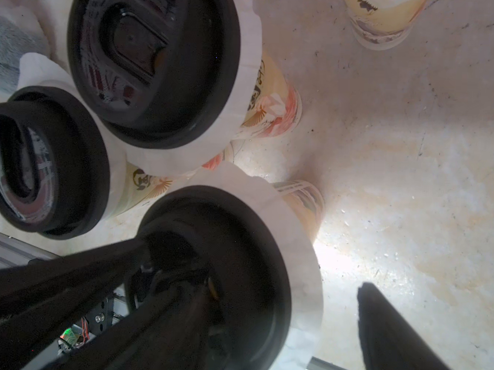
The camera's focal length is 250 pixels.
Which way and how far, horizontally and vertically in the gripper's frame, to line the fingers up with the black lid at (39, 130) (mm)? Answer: left: 128 millimeters and up: 46 millimeters
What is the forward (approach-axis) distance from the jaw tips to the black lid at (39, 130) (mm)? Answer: 60 millimeters
